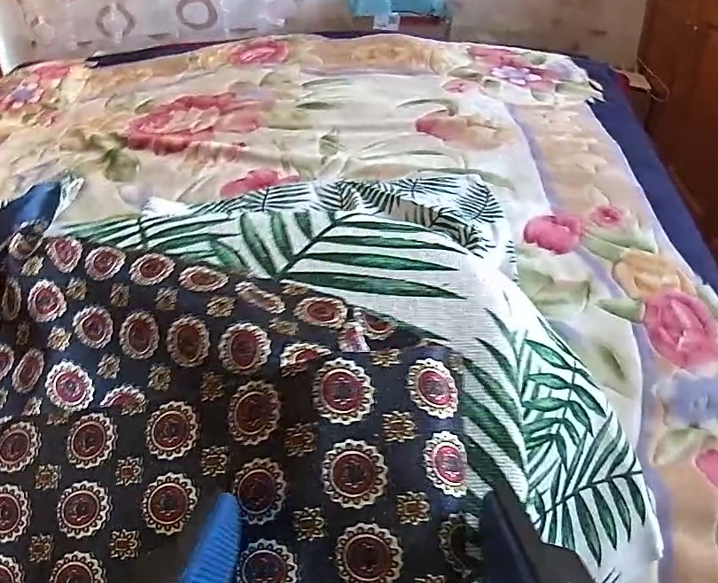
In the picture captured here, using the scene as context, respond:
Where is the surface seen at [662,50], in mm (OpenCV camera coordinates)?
(960, -809, 1478)

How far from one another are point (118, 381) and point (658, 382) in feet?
1.571

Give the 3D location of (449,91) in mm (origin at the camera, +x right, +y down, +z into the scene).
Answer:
(166, -375, 982)

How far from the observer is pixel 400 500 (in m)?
0.111

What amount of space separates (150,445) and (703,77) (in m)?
1.655

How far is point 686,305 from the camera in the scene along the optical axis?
552 mm

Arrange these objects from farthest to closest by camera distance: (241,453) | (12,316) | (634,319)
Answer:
(634,319), (12,316), (241,453)

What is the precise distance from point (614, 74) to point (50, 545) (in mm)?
1367

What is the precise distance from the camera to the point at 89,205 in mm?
723

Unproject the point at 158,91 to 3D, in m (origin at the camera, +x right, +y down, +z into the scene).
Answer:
(-0.408, -0.422, 1.047)

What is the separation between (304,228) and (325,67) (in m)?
0.986

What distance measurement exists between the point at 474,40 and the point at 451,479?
1.868m

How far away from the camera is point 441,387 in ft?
0.432

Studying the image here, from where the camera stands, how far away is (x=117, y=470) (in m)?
0.130

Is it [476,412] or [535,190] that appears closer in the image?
[476,412]

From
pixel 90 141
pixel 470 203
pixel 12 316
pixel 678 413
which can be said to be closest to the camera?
pixel 12 316

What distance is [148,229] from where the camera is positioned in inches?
7.30

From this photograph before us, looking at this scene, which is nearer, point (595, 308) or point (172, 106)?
point (595, 308)

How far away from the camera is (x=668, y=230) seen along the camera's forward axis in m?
0.682

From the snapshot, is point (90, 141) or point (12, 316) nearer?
point (12, 316)

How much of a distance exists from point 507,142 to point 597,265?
0.316 m

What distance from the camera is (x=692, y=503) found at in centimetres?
37.1

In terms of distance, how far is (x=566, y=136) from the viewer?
86.1 cm
